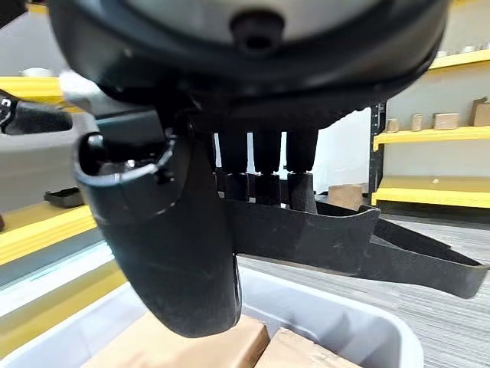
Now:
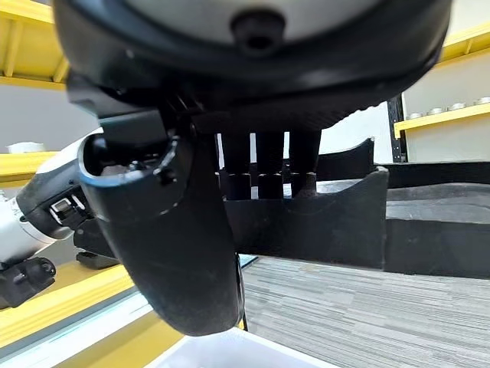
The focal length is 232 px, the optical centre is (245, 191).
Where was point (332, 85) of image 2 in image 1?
on the gripper
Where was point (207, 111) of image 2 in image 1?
on the gripper
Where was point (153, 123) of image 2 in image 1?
on the gripper
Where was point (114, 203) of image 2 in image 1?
on the gripper
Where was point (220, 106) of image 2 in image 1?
on the gripper
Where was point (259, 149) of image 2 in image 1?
on the gripper
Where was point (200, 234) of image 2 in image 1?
on the gripper
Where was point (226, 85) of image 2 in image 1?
on the gripper
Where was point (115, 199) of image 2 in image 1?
on the gripper
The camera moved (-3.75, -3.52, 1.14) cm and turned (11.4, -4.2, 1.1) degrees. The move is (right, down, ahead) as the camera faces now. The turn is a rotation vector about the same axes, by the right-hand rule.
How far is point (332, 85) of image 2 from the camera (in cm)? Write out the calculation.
Same point in image 1: it moves with the camera, so can't triangulate
Estimated depth: about 6.1 cm
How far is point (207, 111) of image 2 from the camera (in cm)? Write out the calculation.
Same point in image 1: it moves with the camera, so can't triangulate
Estimated depth: about 7.3 cm
